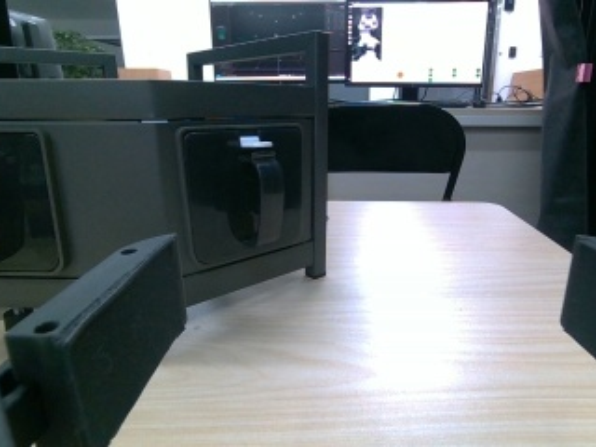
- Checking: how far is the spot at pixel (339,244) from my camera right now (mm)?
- Roughly 271 mm
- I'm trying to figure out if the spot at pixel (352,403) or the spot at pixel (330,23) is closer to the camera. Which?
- The spot at pixel (352,403)
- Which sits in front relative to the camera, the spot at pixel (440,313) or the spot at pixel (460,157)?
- The spot at pixel (440,313)
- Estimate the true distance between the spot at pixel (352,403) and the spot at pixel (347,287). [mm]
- Roughly 84 mm
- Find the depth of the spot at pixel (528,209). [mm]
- Roughly 1579 mm
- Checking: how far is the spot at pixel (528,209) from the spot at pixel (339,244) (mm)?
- Roughly 1599 mm
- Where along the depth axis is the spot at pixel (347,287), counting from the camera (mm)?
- Roughly 206 mm
